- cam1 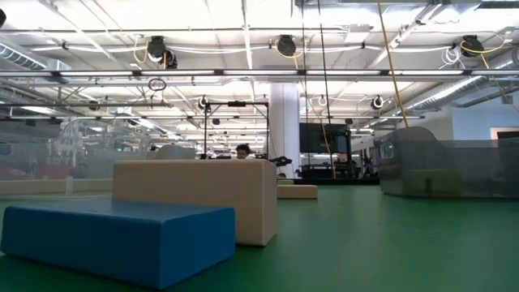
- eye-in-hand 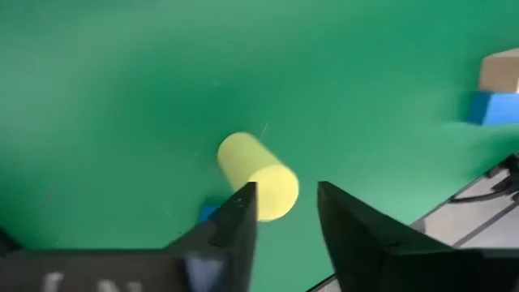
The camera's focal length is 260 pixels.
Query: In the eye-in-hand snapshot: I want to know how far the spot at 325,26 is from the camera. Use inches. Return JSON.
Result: {"estimate_in": 6.6}
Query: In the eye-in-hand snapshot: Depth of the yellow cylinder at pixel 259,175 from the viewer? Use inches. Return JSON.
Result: {"estimate_in": 4.6}
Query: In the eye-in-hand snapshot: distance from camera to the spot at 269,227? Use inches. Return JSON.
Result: {"estimate_in": 8.2}
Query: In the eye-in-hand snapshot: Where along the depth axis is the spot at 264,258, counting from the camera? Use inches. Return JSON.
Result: {"estimate_in": 8.6}
